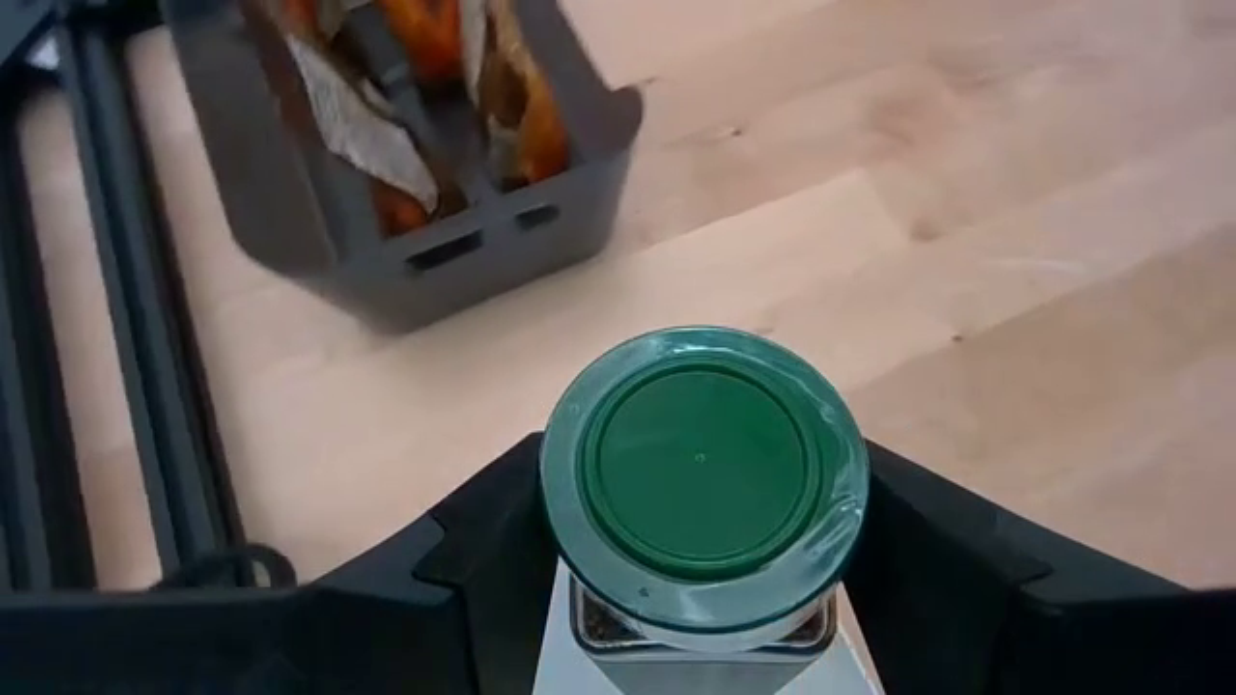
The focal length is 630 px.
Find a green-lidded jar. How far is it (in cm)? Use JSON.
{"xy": [705, 452], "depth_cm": 8.4}
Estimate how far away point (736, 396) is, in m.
0.087
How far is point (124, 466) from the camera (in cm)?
24.7
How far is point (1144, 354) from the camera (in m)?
0.274
